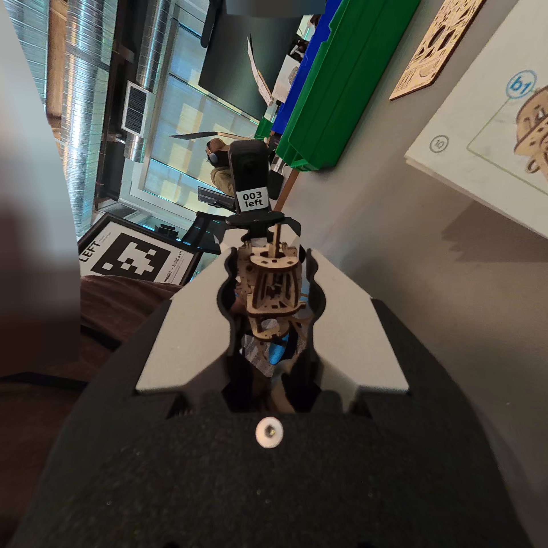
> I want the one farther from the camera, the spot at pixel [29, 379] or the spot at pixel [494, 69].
the spot at pixel [29, 379]
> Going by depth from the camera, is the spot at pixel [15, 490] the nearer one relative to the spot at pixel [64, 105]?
yes
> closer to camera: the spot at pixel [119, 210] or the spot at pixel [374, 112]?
the spot at pixel [374, 112]
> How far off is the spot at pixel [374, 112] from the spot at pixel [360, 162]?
roughly 9.3 cm
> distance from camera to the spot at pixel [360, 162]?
roughly 34.6 cm
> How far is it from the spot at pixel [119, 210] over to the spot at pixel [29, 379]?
roughly 523.8 cm
